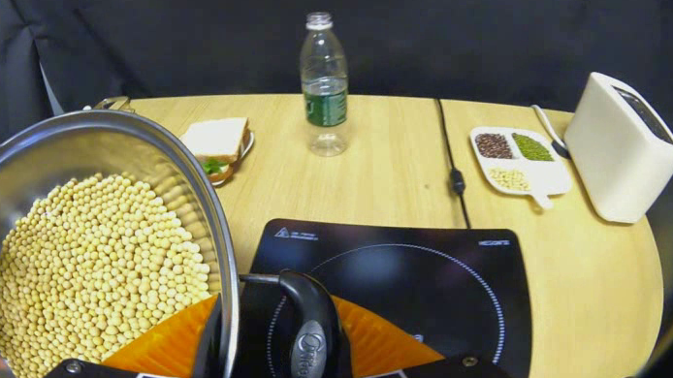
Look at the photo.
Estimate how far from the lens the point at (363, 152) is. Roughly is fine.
Approx. 48 centimeters
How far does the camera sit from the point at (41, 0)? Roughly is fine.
Approx. 37 centimeters
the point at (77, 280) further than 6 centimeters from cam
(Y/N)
Y
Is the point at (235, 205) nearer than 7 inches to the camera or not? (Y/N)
N
